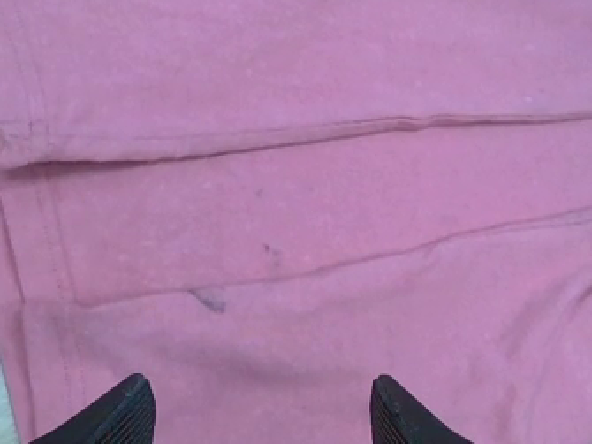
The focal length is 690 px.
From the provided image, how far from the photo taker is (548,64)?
14.26 inches

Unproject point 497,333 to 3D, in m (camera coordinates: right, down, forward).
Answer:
(0.093, 0.052, 0.317)

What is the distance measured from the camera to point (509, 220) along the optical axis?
1.108 ft

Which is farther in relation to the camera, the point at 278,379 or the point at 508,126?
the point at 508,126

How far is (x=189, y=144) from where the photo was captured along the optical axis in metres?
0.295

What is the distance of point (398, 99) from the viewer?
0.331 meters

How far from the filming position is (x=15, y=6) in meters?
0.287

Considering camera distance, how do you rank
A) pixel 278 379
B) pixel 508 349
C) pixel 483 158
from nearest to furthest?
pixel 278 379 < pixel 508 349 < pixel 483 158

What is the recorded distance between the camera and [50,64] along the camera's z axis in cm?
28.4

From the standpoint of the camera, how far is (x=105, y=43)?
0.294m

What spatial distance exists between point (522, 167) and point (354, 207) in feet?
0.307

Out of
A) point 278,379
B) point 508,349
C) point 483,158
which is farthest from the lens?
point 483,158

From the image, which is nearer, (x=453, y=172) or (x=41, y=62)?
(x=41, y=62)

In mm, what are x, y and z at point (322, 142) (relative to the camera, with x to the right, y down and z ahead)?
(12, -35, 319)

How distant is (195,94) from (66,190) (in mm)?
68

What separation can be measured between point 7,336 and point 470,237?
206mm

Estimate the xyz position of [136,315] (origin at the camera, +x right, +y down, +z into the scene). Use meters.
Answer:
(-0.062, 0.037, 0.266)

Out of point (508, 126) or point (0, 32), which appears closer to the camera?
point (0, 32)

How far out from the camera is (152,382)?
26.8 centimetres

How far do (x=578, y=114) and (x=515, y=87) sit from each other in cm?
3.9

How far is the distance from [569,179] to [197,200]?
189 mm

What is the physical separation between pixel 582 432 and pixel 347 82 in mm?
197

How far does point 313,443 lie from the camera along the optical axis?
282 millimetres
